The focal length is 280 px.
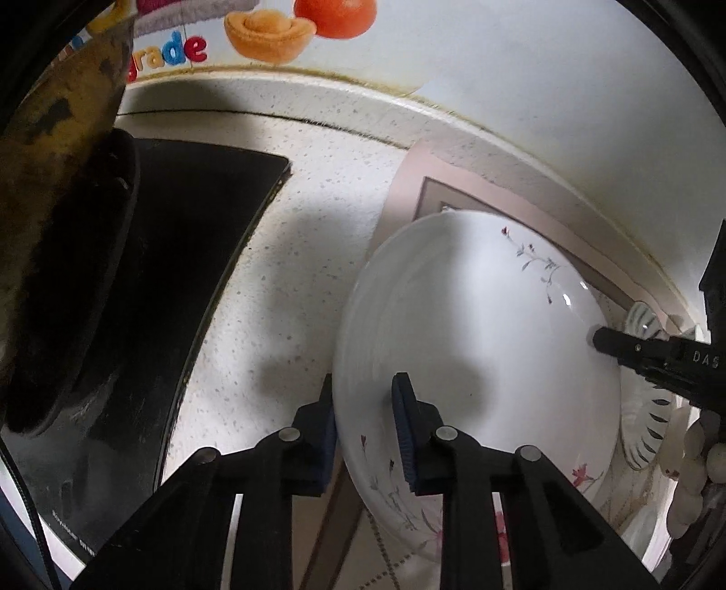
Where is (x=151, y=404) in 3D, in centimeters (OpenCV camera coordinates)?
(-12.8, 5.8, 12.5)

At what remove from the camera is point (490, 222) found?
0.145 m

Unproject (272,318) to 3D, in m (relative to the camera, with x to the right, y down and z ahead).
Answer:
(-0.054, 0.006, 0.158)

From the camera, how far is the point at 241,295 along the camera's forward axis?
15.8cm

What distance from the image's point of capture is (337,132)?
0.212m

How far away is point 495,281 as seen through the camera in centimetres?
16.2

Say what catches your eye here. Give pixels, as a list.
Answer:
- blackened wok (54, 226)
- fruit sticker (272, 22)

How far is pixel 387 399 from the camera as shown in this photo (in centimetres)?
12.0

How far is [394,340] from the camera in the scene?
0.427ft

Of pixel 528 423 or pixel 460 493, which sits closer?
pixel 460 493

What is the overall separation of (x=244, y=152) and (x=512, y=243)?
21.3 cm

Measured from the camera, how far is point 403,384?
10.4 cm

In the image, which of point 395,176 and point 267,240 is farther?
point 395,176

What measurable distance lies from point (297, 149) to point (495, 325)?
0.658 feet

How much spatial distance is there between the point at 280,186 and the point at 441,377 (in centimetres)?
16.9

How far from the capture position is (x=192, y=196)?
16.7 centimetres

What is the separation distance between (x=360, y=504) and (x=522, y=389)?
122 mm

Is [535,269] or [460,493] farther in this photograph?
[535,269]
